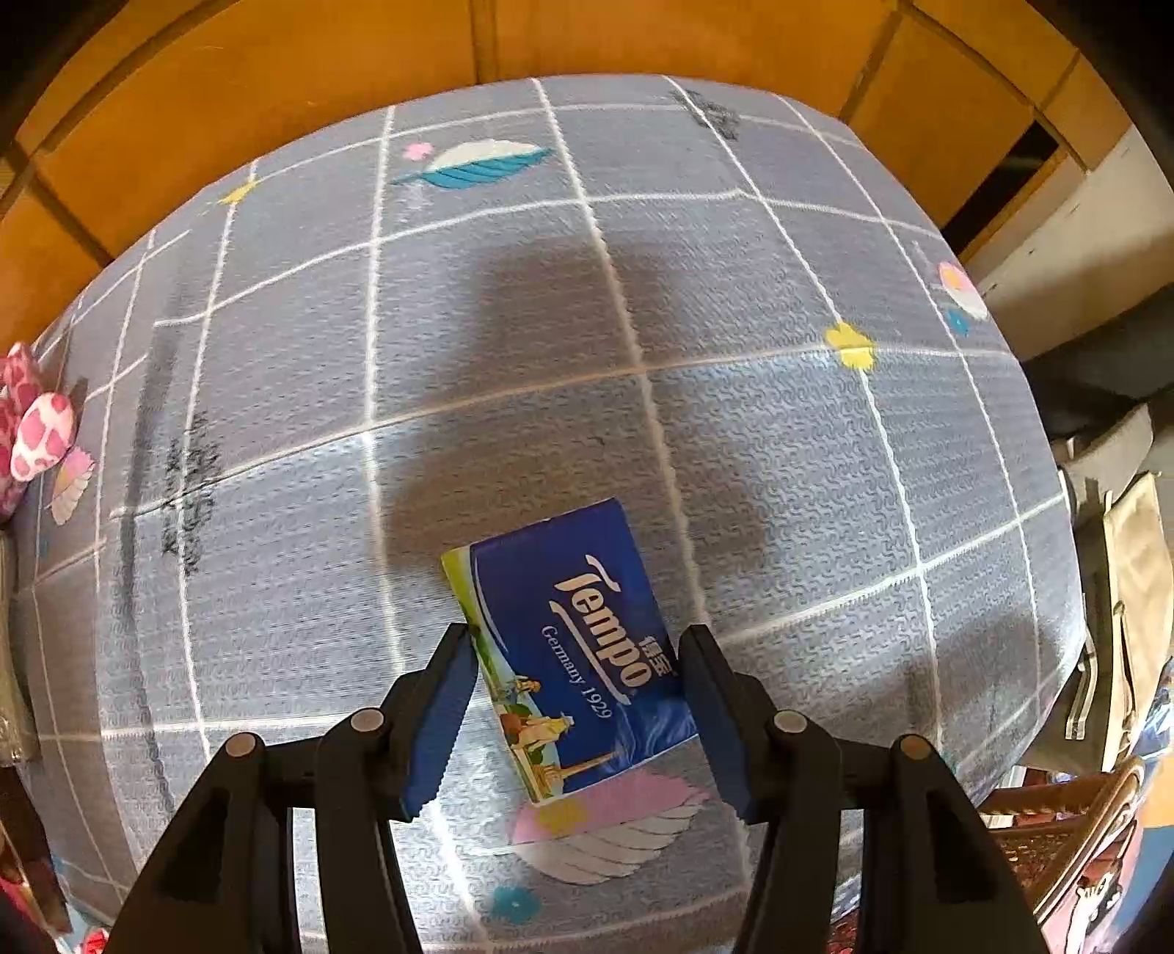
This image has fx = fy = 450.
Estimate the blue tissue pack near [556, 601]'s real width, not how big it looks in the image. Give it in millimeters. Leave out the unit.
47

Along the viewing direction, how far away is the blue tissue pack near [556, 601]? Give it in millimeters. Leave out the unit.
109

